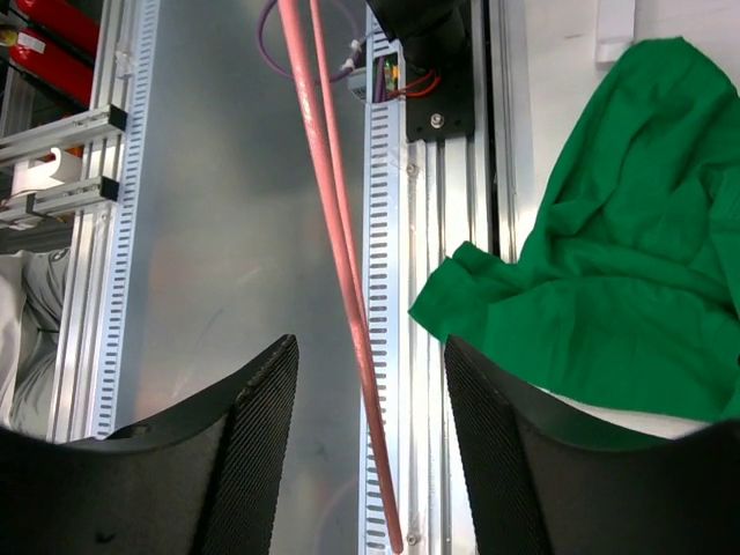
camera proximity the spot at [517, 431] vs the spot at [439, 433] = The spot at [517, 431].
estimated 3D distance, the spot at [562, 245] to the spot at [517, 431] = 328 mm.
Distance (the spot at [145, 276], the spot at [157, 538]) = 590 mm.
nearer of the spot at [288, 467] and the spot at [145, 276] = The spot at [288, 467].
the spot at [562, 245] observed depth = 371 mm.
